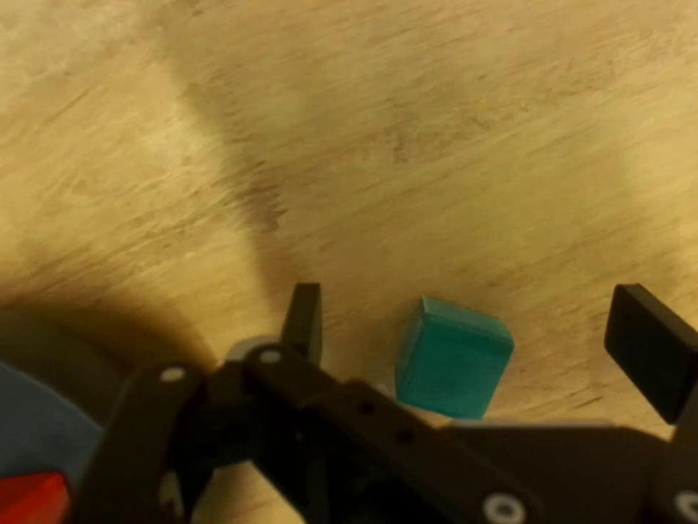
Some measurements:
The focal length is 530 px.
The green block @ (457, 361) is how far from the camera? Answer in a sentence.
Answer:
Its depth is about 183mm.
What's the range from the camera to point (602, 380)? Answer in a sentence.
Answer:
I'd estimate 207mm.
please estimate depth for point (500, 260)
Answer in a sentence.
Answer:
It's 198mm away.
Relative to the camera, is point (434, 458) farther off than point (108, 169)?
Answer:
no
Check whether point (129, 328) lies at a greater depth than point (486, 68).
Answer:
yes
